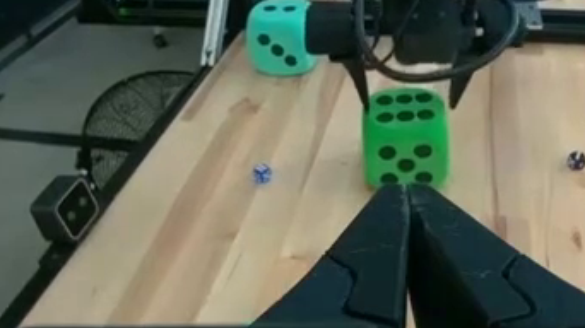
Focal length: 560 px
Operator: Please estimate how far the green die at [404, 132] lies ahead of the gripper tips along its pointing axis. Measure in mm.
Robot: Something like 373 millimeters.
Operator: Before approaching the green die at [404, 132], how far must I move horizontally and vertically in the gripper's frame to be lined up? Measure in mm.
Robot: It's 27 millimeters right and 136 millimeters down.
